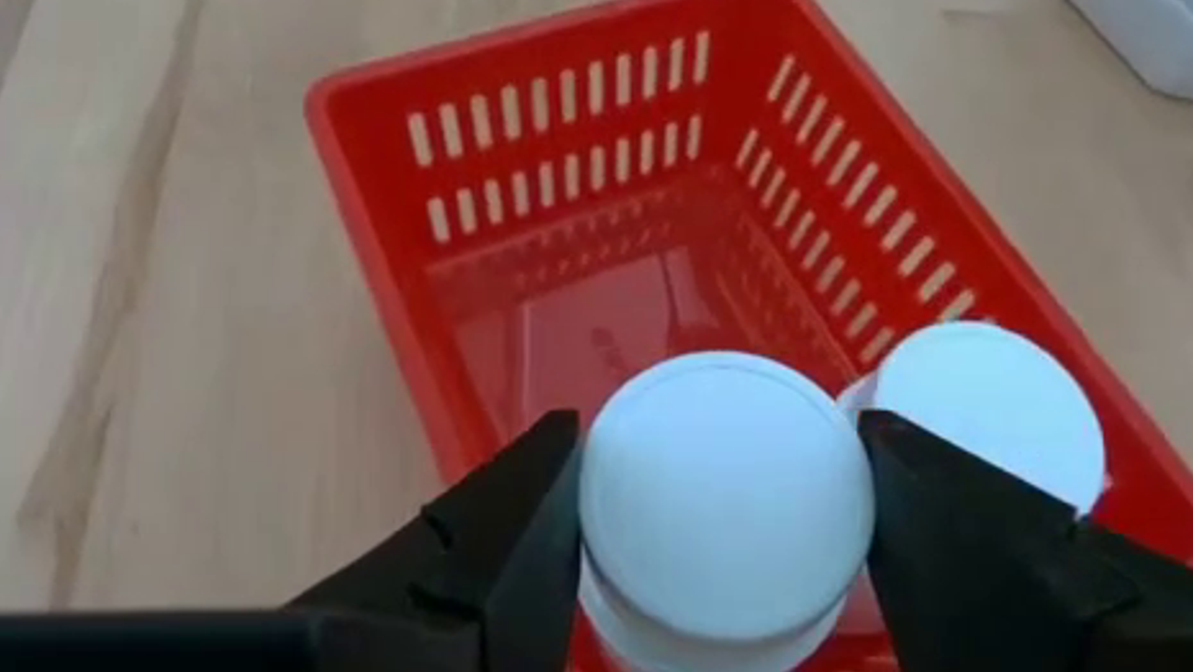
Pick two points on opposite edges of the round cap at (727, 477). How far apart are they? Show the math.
Actual size ≈ 3.3 cm
Edges: (727, 352), (727, 639)
Size in the image = 639 − 352 = 287 px
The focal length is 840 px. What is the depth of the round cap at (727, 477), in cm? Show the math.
Depth = focal length × actual size ÷ size in the image = 840 × 3.3 ÷ 287 = 9.7 cm
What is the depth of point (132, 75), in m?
0.23
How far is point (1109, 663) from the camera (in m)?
0.06
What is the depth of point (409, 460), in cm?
18.5
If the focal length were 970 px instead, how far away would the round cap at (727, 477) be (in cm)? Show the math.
Depth = focal length × actual size ÷ size in the image = 970 × 3.3 ÷ 287 = 11.2 cm
